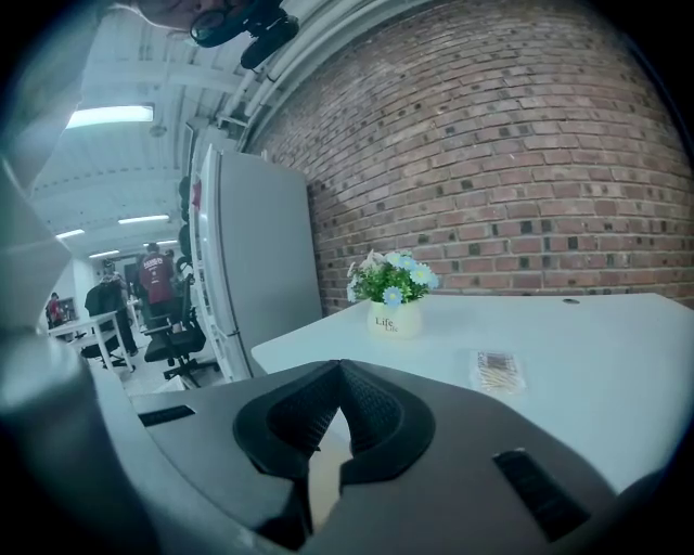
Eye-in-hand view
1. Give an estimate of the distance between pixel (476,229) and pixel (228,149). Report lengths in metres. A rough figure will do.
2.42 metres
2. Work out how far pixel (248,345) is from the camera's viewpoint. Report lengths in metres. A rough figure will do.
0.63 metres
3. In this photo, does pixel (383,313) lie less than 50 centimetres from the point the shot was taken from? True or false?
True
